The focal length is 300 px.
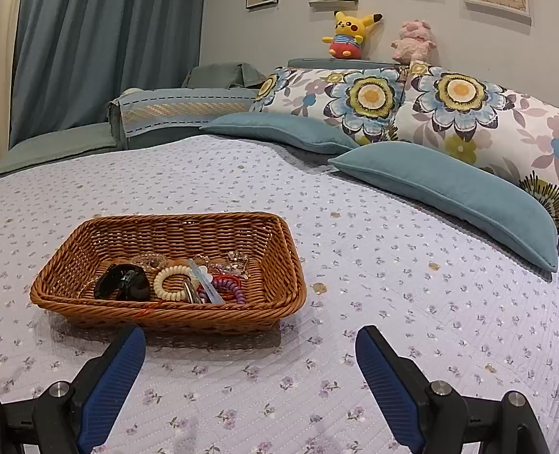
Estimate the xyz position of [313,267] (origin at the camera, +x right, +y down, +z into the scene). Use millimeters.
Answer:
(49, 57, 414)

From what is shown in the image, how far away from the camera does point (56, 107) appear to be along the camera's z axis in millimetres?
1619

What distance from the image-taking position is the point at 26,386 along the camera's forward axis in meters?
0.167

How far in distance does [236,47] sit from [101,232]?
195.6 centimetres

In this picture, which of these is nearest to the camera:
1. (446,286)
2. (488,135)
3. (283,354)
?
(283,354)

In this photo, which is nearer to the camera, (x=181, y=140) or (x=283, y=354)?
(x=283, y=354)

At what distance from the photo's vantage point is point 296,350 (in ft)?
0.894

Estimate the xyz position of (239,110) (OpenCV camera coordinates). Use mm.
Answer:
(-183, -572, 1349)

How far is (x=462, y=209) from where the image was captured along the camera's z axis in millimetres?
554

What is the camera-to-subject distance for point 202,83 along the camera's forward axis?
1.957m

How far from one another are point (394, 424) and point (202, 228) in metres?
0.354

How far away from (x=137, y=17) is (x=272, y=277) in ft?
8.032

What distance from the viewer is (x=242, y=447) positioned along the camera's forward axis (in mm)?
174

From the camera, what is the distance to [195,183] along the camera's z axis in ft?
2.250

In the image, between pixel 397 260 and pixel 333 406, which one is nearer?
pixel 333 406

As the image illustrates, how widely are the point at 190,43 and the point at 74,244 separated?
2.446m

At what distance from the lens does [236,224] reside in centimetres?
39.8
